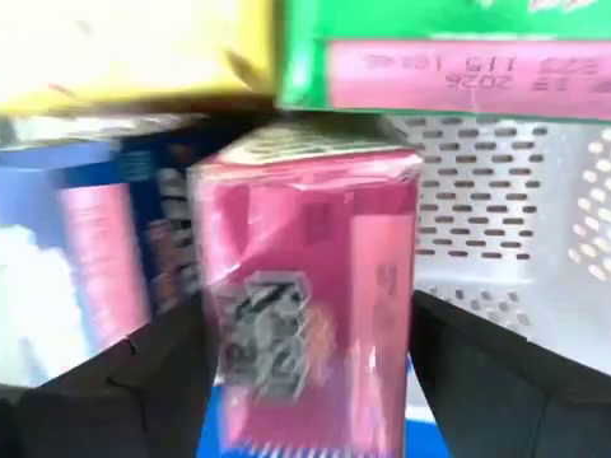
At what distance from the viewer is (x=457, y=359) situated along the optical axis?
0.082 m

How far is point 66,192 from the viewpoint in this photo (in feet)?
0.271

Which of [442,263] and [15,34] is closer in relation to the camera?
[15,34]

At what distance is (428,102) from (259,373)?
60 mm

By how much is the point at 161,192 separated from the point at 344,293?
4.8cm

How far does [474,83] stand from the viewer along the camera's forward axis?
6.3 centimetres

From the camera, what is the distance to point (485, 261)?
192 mm

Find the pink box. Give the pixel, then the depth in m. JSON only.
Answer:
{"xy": [304, 293], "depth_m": 0.078}

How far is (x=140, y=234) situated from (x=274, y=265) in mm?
33

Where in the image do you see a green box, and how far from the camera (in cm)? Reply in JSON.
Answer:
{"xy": [476, 57], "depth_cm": 6.1}

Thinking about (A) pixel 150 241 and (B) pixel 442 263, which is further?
(B) pixel 442 263

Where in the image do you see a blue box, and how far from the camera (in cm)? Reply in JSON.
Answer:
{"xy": [83, 242], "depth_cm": 8.6}

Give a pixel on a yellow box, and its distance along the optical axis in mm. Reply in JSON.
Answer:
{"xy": [96, 52], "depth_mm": 73}

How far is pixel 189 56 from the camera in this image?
2.75 inches

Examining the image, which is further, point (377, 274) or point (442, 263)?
point (442, 263)

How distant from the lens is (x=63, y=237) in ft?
0.282

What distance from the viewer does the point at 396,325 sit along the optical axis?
80mm

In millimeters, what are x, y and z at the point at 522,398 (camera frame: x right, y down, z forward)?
(33, 26, 65)

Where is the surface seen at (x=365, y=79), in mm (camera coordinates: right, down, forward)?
(9, -24, 66)

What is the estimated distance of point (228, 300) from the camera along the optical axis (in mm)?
80

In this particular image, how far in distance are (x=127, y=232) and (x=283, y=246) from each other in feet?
0.116
